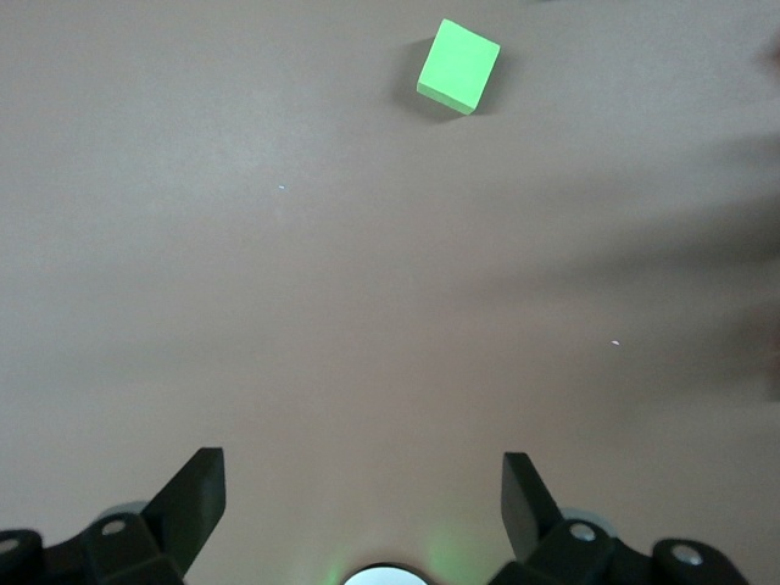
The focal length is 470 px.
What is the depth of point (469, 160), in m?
0.521
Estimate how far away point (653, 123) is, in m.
0.502
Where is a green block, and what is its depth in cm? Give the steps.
Pixel: (461, 57)
Edges: (429, 55), (487, 80)
Apparent size = √((487 - 429)² + (80 - 55)²) = 63 px
Actual size ≈ 5.9 cm
Depth = focal length · actual size / apparent size = 470 · 5.9 / 63 = 44.0 cm
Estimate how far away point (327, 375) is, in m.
0.601
